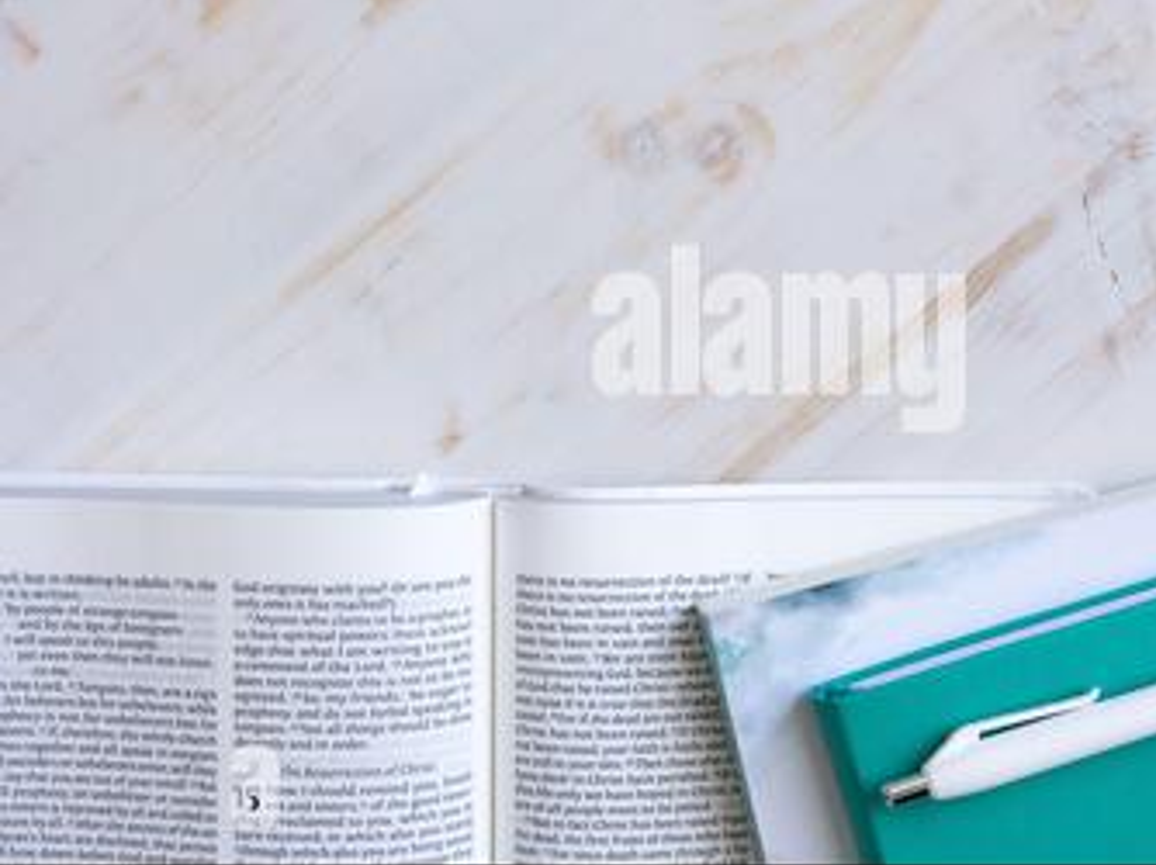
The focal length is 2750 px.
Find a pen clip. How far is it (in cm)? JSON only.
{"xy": [1008, 724], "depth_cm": 59.8}
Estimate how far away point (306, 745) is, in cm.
60.3
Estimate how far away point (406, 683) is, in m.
0.603
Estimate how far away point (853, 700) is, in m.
0.592
